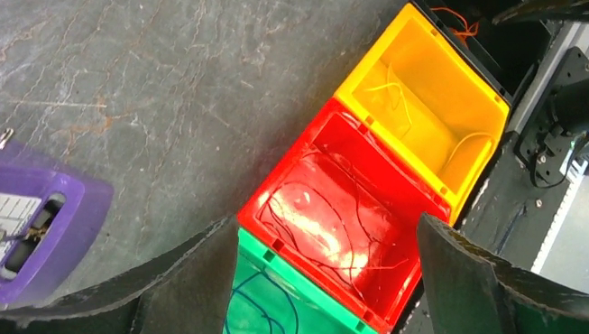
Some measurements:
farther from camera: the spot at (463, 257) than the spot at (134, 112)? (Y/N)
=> N
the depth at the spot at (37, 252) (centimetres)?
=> approximately 24.4cm
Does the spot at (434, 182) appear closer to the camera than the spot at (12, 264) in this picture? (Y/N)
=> N
